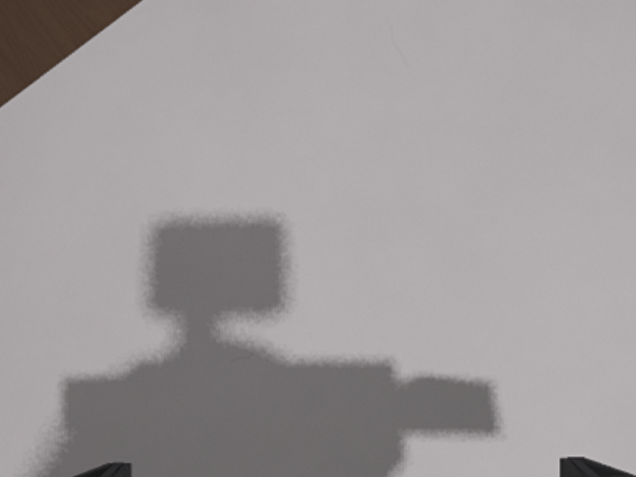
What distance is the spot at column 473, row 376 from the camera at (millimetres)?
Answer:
~193mm.
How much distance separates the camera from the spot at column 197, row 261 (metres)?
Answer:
~0.225m.
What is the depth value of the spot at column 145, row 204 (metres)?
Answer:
~0.237m.
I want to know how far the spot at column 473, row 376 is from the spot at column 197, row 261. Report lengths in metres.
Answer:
~0.111m.
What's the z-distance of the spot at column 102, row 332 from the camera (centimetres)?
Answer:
~22.2cm.
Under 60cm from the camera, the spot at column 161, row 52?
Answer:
Yes.
